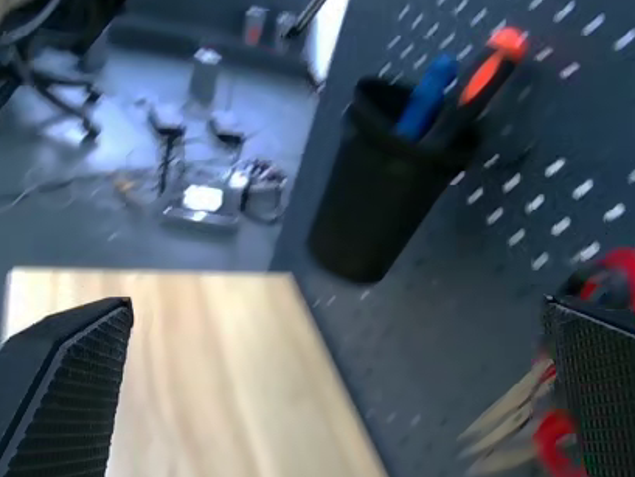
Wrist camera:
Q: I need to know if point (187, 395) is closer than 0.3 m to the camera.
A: no
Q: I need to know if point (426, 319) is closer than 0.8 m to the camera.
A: yes
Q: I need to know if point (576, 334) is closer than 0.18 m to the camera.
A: yes
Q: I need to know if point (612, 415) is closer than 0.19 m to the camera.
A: yes
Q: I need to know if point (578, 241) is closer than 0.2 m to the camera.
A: no
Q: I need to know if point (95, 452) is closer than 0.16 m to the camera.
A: yes
